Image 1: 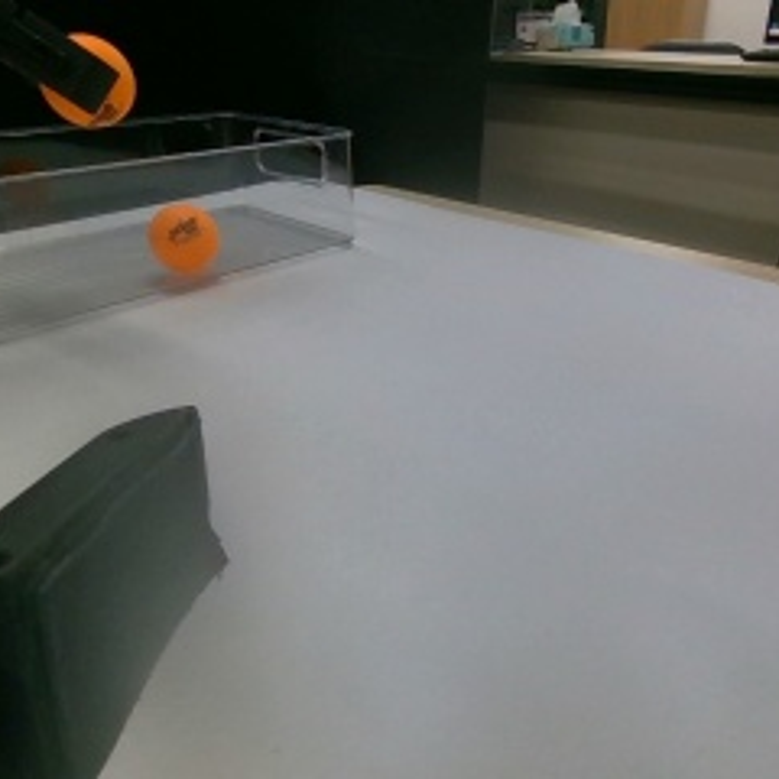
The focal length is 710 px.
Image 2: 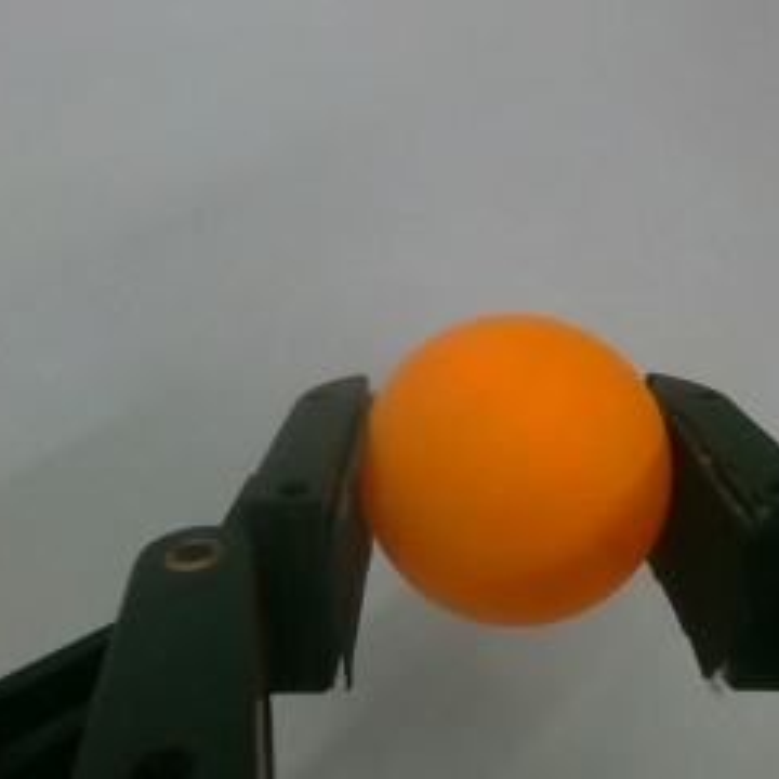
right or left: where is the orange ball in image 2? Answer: right
